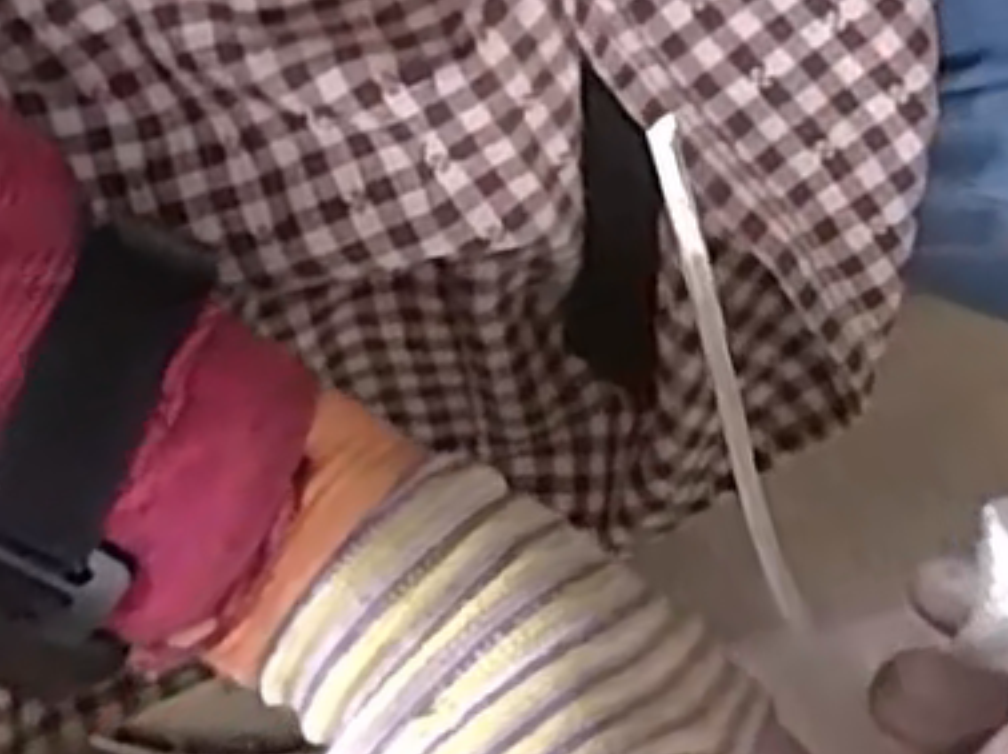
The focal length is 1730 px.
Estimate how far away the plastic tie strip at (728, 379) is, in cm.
36.8
